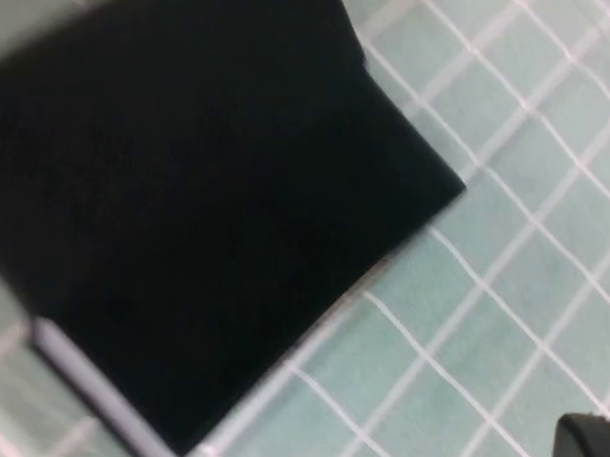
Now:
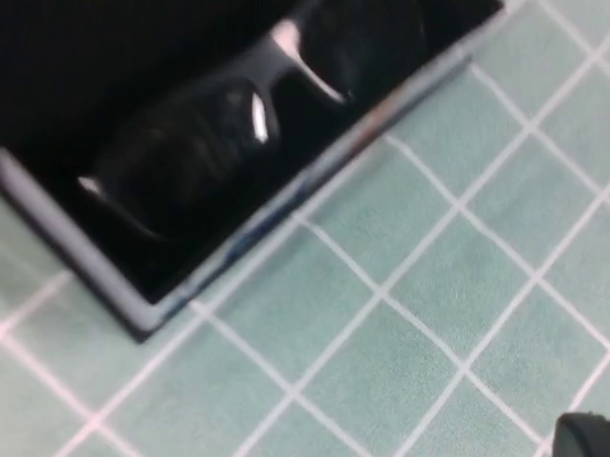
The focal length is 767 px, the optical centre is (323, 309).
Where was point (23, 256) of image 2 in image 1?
[54, 405]
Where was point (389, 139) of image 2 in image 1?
[366, 295]
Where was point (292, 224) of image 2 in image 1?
[286, 373]
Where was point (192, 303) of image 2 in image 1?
[202, 446]
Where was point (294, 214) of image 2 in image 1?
[288, 364]
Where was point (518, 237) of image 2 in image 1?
[476, 383]
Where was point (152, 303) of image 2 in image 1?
[180, 456]
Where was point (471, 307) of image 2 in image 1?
[438, 446]
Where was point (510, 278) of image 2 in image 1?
[469, 421]
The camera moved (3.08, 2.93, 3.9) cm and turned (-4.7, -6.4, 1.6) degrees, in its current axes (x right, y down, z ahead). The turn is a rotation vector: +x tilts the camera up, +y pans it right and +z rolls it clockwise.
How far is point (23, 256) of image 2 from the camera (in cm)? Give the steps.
In image 1: (54, 405)
Lens distortion: small
With the camera's turn undone = (54, 405) rotated by (4.7, 6.4, -1.6) degrees = (150, 346)
Parallax in x = 150 - 23 = 127 px
Pixels from centre = 150 - 323 = -173 px
Depth = (focal length · move right - pixels from centre · move ahead) / parallax = (767 · 3.08 - (-173) · 3.9) / 127 = (2362.36 - (-674.7)) / 127 = 3037.06 / 127 = 23.9 cm
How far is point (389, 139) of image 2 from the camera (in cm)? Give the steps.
In image 1: (366, 295)
Lens distortion: small
With the camera's turn undone = (366, 295) rotated by (4.7, 6.4, -1.6) degrees = (452, 229)
Parallax in y = 229 - 139 = 90 px
Pixels from centre = 229 - 309 = -80 px
Depth = (focal length · move down - pixels from centre · move ahead) / parallax = (767 · 2.93 - (-80) · 3.9) / 90 = (2247.31 - (-312)) / 90 = 2559.31 / 90 = 28.4 cm
